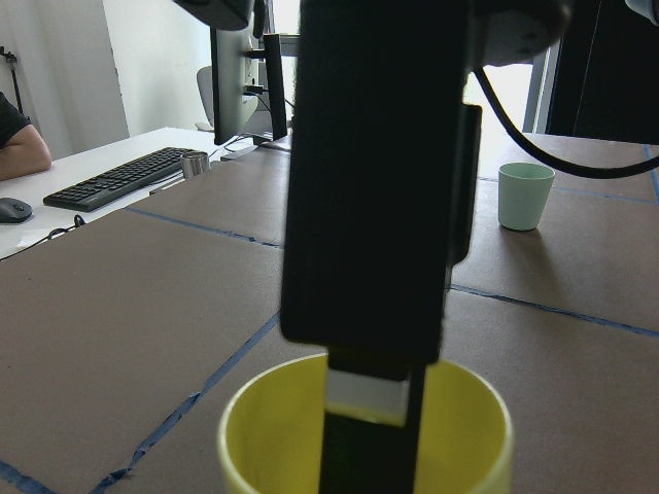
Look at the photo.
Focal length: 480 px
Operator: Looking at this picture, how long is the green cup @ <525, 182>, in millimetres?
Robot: around 102 millimetres
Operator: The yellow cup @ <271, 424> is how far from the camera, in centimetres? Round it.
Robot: around 14 centimetres
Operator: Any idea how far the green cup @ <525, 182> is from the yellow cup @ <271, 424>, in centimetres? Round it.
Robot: around 60 centimetres
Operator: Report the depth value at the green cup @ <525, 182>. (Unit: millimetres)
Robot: around 651 millimetres
